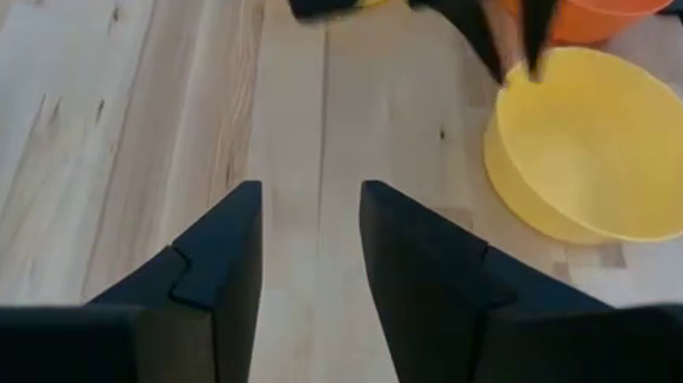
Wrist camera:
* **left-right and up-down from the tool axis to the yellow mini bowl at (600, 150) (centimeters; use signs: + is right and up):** 20.2, -7.5
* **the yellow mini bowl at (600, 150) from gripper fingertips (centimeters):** 29.6
